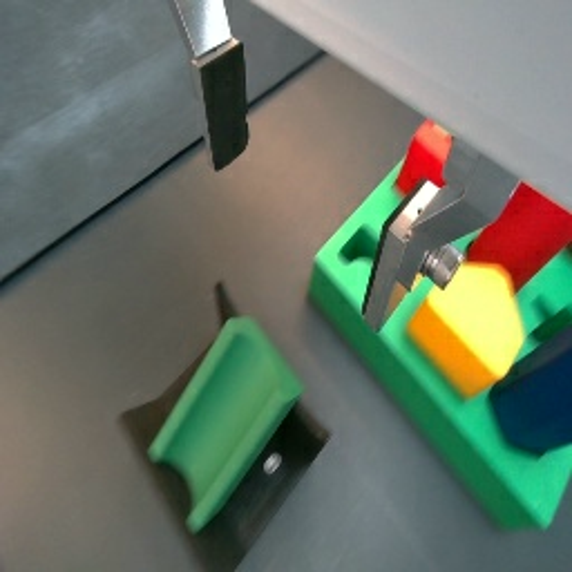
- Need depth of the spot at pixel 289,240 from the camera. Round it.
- I'd say 0.38 metres.
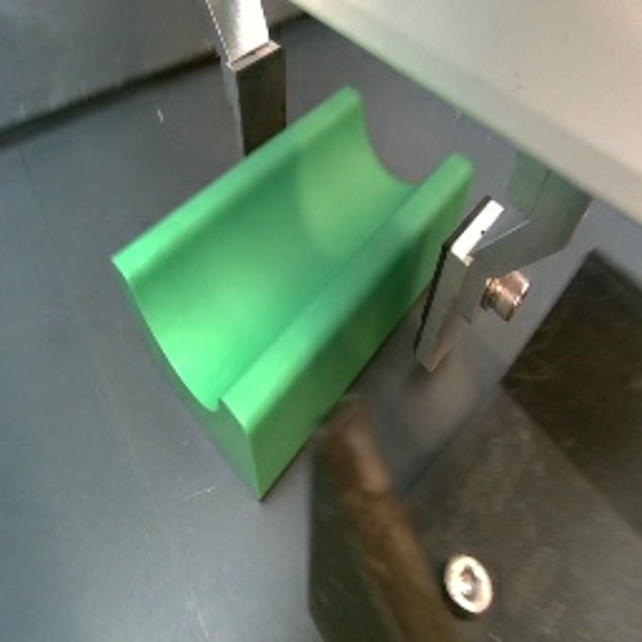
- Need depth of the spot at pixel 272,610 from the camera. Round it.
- I'd say 0.10 metres.
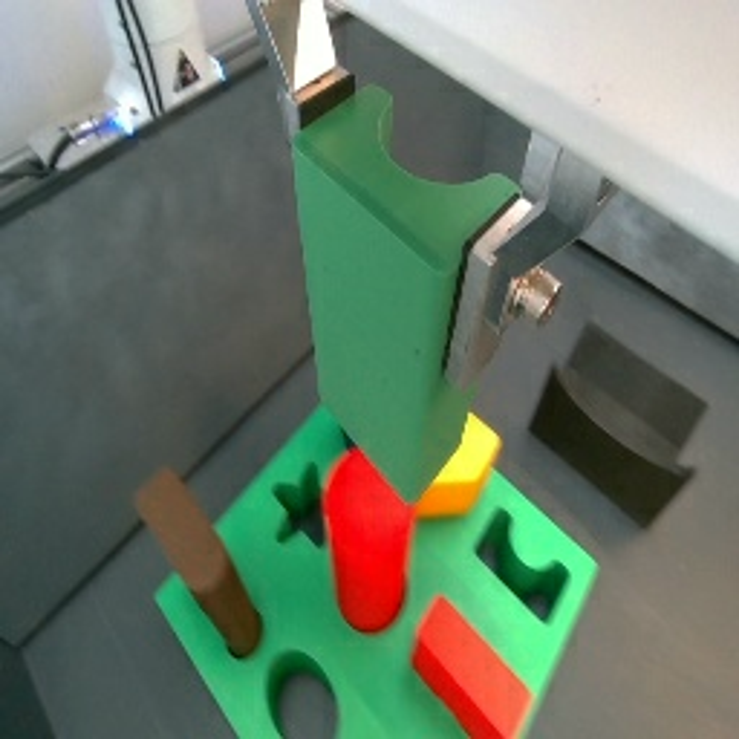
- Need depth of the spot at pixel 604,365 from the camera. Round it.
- I'd say 0.45 metres.
